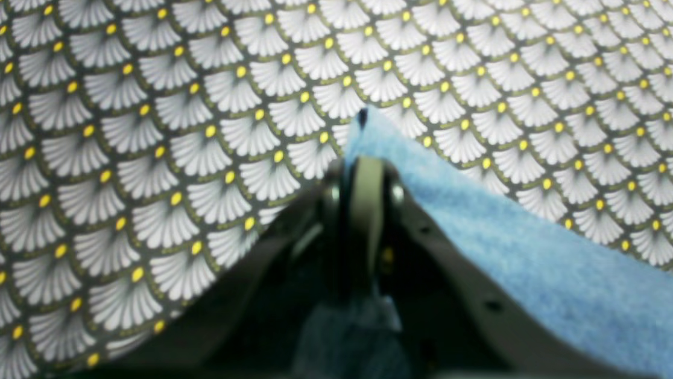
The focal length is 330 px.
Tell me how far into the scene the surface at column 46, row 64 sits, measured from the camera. The surface at column 46, row 64 sits about 188 mm away.
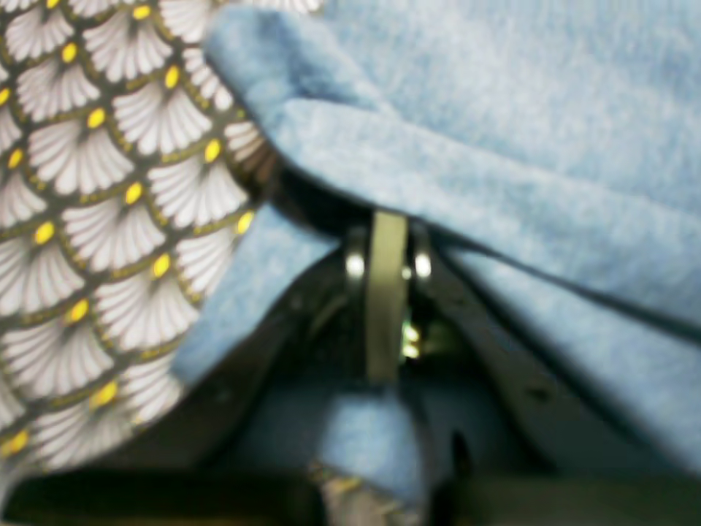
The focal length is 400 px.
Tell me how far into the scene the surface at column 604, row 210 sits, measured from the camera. The surface at column 604, row 210 sits about 111 mm away.
